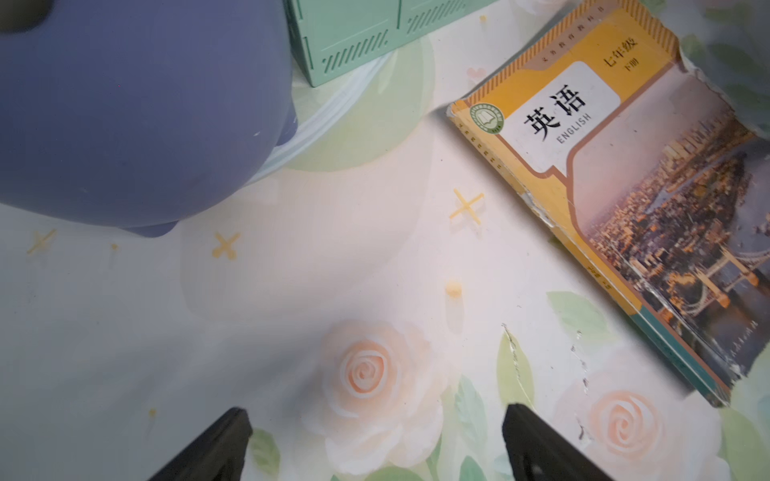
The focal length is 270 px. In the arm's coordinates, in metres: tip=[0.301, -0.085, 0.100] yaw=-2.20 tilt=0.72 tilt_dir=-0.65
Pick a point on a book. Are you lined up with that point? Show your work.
Book: at (625, 188)
Where the gripper would land if lowered vertically: (377, 364)
Error right in the image ≈ 0.187 m
Error up in the image ≈ 0.117 m
Image right, in the arm's axes = (cos(yaw), sin(yaw)) = (cos(-2.20), sin(-2.20)) = (-0.589, -0.808)
Image up, in the arm's axes = (-sin(yaw), cos(yaw)) = (0.808, -0.589)
Move = error right * image right + error up * image up = 0.187 * (-0.589, -0.808) + 0.117 * (0.808, -0.589) = (-0.016, -0.220) m
Goal = tip + move = (0.301, -0.085) + (-0.016, -0.220) = (0.285, -0.305) m
Distance to move = sqrt((-0.016)^2 + (-0.220)^2) = 0.221 m
Lined up (within 0.02 m)? 0.221 >= 0.02, so no
